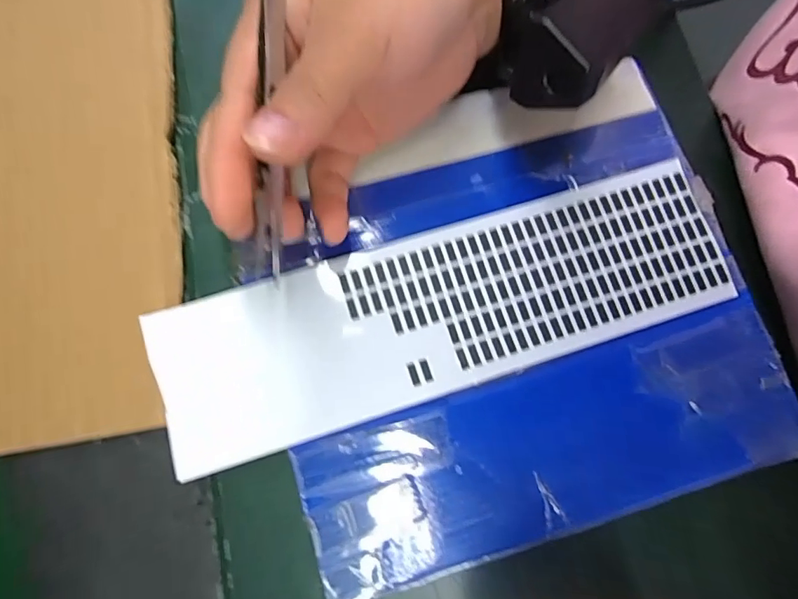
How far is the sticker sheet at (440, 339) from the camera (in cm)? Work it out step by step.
Edge pixels: (162, 399), (706, 219)
Actual size: about 23.3 cm
Apparent size = sqrt((706 - 162)^2 + (399 - 219)^2) = 573 px
Focal length: about 500 px
Distance from the camera = focal length * actual size / apparent size = 500 * 23.3 / 573 = 20.3 cm
